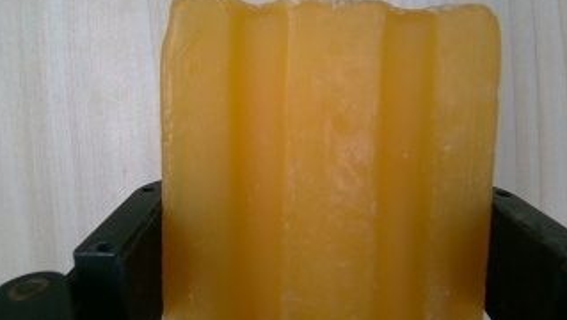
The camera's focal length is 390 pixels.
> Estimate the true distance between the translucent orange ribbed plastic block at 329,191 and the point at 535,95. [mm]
143 mm
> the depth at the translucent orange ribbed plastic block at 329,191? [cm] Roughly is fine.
7 cm
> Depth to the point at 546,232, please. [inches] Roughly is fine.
3 in
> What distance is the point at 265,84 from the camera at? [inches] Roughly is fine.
3 in
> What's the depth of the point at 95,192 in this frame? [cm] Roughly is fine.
17 cm
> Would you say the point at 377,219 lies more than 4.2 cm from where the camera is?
yep
